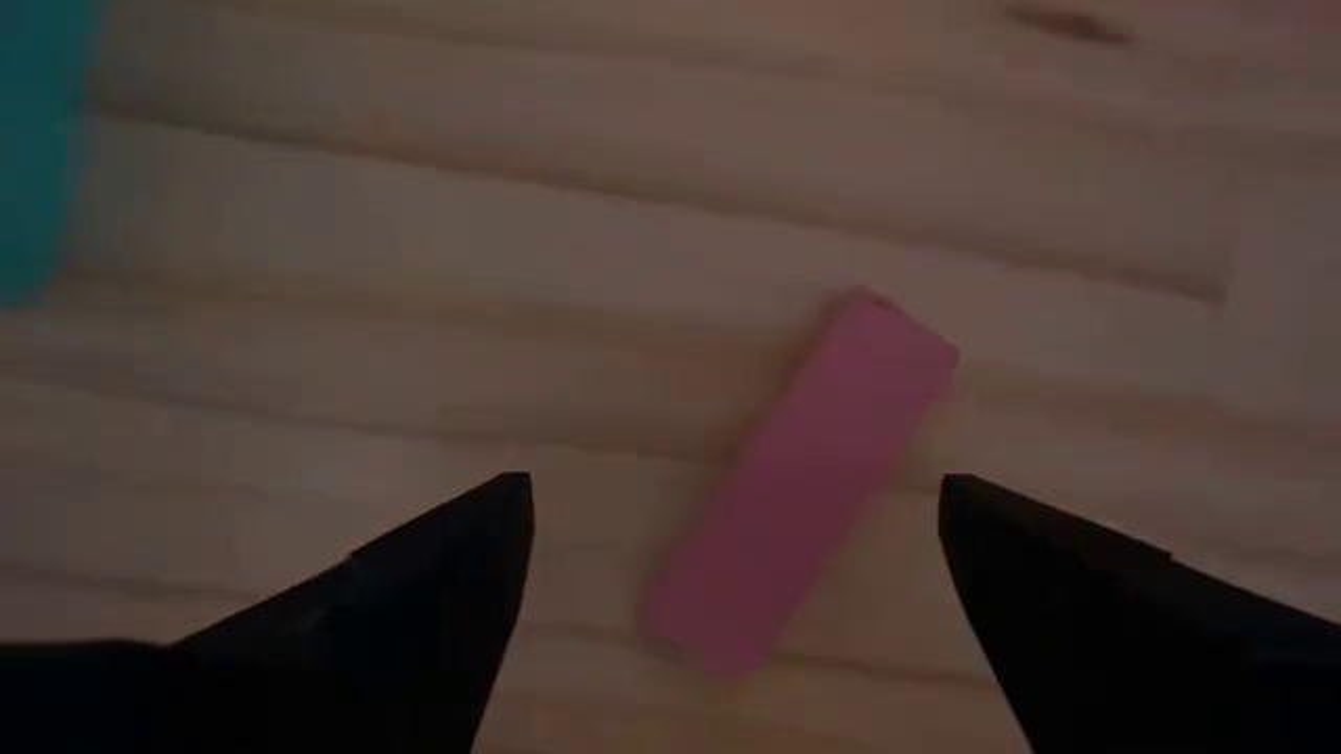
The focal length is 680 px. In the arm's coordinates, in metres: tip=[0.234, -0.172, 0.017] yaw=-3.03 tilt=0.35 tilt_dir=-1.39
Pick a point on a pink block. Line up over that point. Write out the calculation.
Pink block: pixel (807, 509)
Where the gripper would land: (732, 470)
Offset right in the image: about 0.015 m
Offset up in the image: about -0.008 m
Image right, in the arm's axes = (cos(yaw), sin(yaw)) = (cos(-3.03), sin(-3.03)) = (-0.994, -0.111)
Image up, in the arm's axes = (-sin(yaw), cos(yaw)) = (0.111, -0.994)
Move = offset right * image right + offset up * image up = 0.015 * (-0.994, -0.111) + (-0.008) * (0.111, -0.994) = (-0.016, 0.006) m
New position = tip + move = (0.234, -0.172) + (-0.016, 0.006) = (0.218, -0.166) m
Length of the move = sqrt((-0.016)^2 + 0.006^2) = 0.017 m
Lined up before the move (within 0.02 m)? 0.017 < 0.02, so yes
